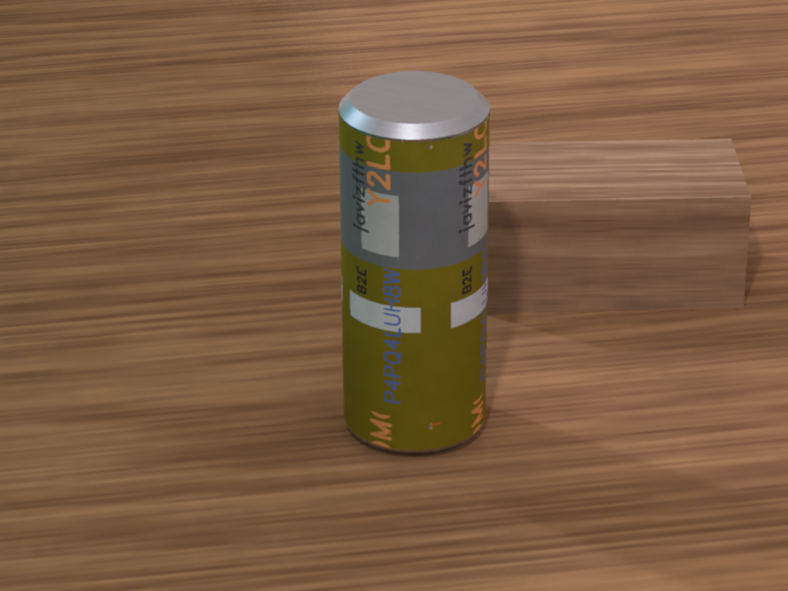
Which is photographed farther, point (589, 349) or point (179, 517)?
point (589, 349)

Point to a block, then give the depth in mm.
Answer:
(616,226), 989 mm

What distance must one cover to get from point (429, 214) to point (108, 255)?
234mm

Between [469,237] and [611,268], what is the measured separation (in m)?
0.139

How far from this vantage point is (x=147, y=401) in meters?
0.948

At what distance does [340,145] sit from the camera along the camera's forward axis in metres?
0.871

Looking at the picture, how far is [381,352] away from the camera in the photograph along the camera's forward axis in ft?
2.921

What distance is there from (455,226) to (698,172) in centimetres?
17.3

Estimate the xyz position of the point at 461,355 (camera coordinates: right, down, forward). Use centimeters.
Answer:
(2.4, 2.1, 89.5)

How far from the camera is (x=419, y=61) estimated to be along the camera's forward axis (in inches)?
48.50

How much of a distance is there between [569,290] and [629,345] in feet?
0.122

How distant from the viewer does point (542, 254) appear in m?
0.995

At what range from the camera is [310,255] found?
1.052 meters

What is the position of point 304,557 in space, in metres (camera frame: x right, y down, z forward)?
(-0.031, 0.090, 0.856)

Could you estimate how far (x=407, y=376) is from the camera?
2.926 ft

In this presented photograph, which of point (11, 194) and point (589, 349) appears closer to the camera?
point (589, 349)

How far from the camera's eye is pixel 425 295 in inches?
34.49

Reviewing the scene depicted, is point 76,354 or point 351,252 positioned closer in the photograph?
point 351,252
